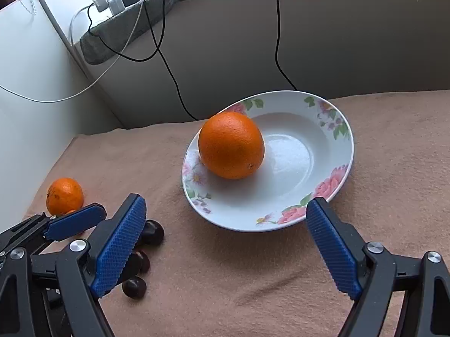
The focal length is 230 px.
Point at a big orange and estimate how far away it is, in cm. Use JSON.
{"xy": [230, 141], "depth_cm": 20.8}
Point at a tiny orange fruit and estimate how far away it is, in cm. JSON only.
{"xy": [65, 195], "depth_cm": 28.9}
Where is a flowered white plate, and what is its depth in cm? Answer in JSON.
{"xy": [308, 138], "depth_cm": 24.3}
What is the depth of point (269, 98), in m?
0.287
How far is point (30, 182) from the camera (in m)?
0.376
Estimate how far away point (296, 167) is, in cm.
23.1
